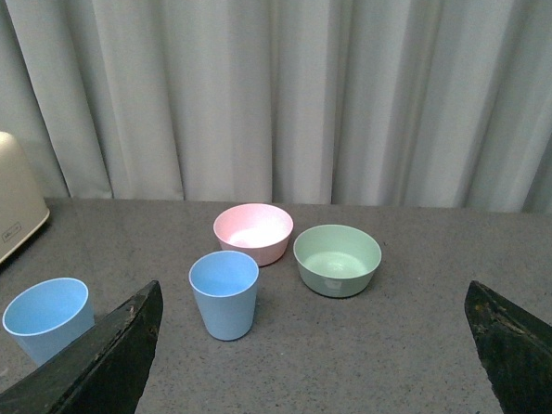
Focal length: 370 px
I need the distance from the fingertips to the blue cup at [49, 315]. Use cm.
approx. 39.1 cm

